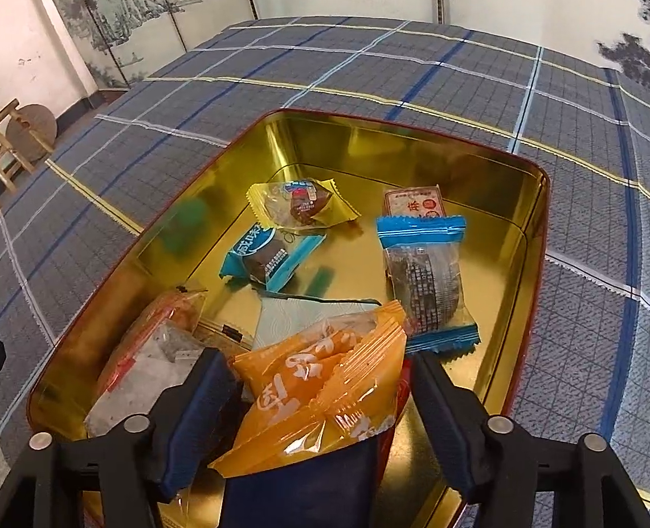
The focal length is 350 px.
Tell me by how much point <596, 299> is farther from the camera than point <523, 450>. Use centimetres.
9.0
I'm trying to tell which is farther from the camera, point <350, 254> or point <111, 122>.
point <111, 122>
Need depth of point <159, 347> from the camera. Use centimetres.
12.4
